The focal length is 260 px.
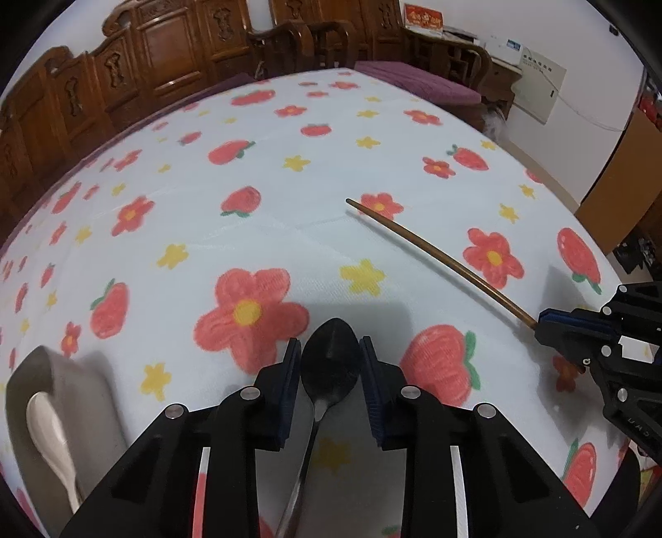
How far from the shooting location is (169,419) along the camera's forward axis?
0.060 metres

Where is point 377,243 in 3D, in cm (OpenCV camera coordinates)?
(3.3, -2.6, 17.3)

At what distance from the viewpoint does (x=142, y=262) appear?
0.166 metres

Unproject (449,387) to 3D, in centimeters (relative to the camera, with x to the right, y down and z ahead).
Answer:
(6.7, 6.0, 12.3)

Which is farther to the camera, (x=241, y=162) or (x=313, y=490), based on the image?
(x=241, y=162)

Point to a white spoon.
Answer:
(41, 422)

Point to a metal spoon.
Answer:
(329, 368)

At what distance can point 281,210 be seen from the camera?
189 mm

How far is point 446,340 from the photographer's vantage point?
137 mm

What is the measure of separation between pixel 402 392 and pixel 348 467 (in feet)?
0.207

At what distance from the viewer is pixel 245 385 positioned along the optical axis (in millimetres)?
125

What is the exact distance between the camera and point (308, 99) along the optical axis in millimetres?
315

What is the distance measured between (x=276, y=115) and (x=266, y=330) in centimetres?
29.1

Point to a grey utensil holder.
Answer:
[62, 381]

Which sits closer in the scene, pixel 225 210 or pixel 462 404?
pixel 462 404

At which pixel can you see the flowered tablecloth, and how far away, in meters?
[257, 232], 0.178 meters

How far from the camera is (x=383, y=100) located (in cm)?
31.8

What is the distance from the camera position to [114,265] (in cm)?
16.5

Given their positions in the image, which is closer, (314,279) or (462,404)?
(462,404)

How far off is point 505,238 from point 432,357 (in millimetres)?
130

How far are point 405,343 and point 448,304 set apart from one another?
0.040 metres
